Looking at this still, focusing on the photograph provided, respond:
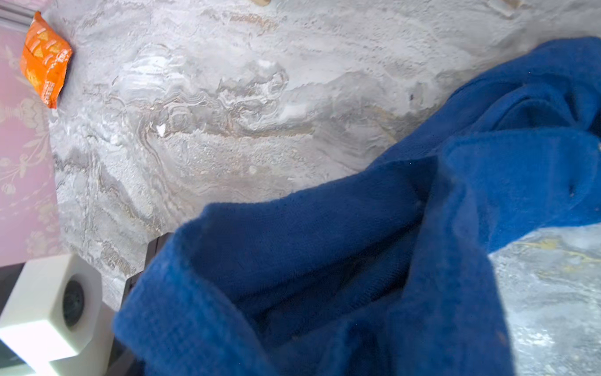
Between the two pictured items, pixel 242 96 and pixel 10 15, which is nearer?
pixel 242 96

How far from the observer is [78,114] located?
53.7 centimetres

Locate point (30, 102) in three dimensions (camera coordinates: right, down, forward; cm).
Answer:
(-63.2, -18.7, 62.4)

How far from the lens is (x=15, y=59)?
59.4cm

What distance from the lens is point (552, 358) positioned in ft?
0.790

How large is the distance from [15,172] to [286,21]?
2.308ft

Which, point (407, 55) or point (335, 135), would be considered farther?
point (335, 135)

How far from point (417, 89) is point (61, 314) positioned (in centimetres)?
28.0

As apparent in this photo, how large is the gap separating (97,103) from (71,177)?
0.171 m

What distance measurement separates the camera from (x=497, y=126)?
0.204 meters

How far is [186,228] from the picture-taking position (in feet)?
0.285

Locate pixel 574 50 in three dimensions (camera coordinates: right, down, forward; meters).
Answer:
(0.177, -0.084, 0.206)

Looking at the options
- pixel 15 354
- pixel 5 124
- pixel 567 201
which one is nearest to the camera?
pixel 15 354

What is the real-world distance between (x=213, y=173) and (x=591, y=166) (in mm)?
342

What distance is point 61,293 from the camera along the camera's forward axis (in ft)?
0.387

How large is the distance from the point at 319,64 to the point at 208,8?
7.17 inches

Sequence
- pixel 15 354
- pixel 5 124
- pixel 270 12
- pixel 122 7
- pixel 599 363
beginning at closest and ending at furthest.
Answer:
pixel 15 354 → pixel 599 363 → pixel 270 12 → pixel 122 7 → pixel 5 124

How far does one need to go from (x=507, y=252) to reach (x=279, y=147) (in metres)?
0.220

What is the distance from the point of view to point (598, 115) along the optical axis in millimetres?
199

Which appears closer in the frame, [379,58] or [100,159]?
[379,58]

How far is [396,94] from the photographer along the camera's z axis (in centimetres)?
27.3

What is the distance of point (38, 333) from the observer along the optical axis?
0.111m

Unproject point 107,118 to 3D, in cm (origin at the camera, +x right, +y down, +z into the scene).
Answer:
(-34.2, -11.5, 48.8)
